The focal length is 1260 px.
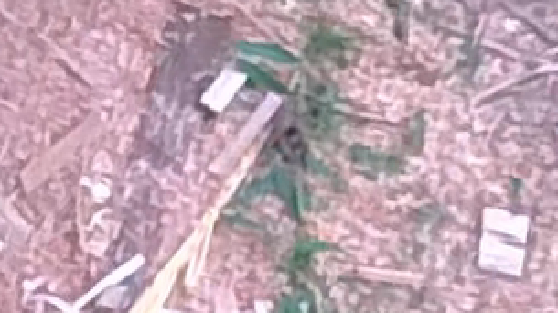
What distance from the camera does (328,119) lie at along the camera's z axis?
1.696 meters

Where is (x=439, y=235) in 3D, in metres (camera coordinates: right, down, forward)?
(0.206, 0.101, 1.676)

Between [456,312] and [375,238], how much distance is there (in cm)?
13.4

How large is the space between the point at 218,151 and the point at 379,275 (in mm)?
257

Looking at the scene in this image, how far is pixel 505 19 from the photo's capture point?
5.957ft

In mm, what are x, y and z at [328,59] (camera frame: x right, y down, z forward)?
(67, -133, 1753)

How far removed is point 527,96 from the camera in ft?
5.828

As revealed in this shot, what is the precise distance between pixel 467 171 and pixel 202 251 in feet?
1.308

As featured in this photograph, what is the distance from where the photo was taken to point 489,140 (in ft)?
5.726

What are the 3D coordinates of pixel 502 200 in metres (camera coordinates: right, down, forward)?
(0.287, 0.056, 1.689)

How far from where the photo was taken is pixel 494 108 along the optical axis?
69.58 inches

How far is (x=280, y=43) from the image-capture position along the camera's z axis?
5.584 feet

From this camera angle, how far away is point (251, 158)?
1605 millimetres

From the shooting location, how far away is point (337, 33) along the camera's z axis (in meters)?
1.763

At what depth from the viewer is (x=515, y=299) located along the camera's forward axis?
164.8 cm

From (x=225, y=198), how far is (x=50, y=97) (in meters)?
0.253
